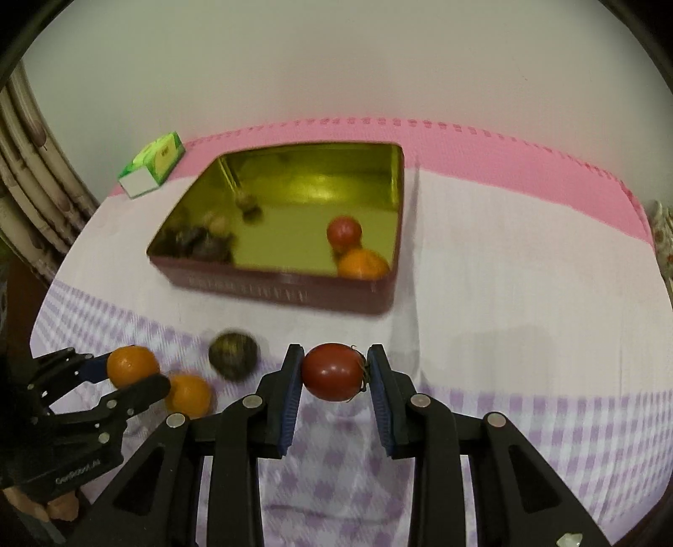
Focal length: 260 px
> Distance of the small red tomato at x=333, y=371 from the lens?
4.1 inches.
> I'd like the distance from the camera to the orange fruit at x=364, y=264.
7.1 inches.
> Is the surface at x=410, y=240 or the dark round fruit at x=232, y=356 the nearer one?
The dark round fruit at x=232, y=356.
> Report the depth value at the green carton at x=152, y=164.
13.8 inches.
> For the log: distance between the open tin at x=379, y=295 and the surface at x=389, y=471?
4.7 inches.
